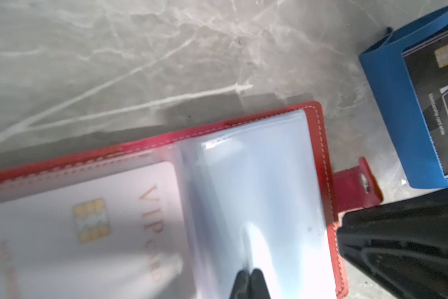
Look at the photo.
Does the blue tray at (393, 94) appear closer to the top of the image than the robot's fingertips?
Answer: yes
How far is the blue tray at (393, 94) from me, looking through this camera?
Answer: roughly 0.173 m
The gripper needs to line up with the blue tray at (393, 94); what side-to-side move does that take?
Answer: right: 0.085 m
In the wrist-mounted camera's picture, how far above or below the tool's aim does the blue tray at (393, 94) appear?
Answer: up: 0.027 m
